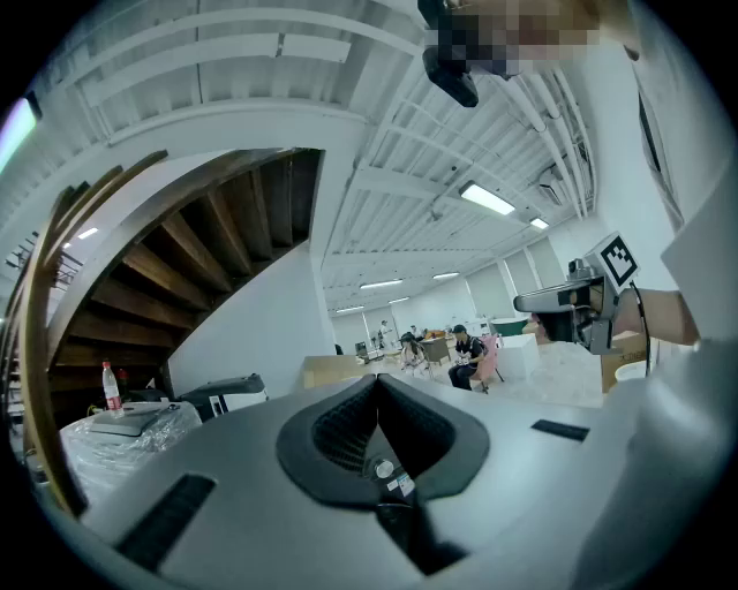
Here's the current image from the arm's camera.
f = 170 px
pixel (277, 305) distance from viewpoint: 172 centimeters
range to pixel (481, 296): 575 centimeters
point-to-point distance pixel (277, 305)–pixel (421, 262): 345 centimeters
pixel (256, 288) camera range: 164 centimeters
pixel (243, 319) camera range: 151 centimeters
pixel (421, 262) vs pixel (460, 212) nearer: pixel (460, 212)
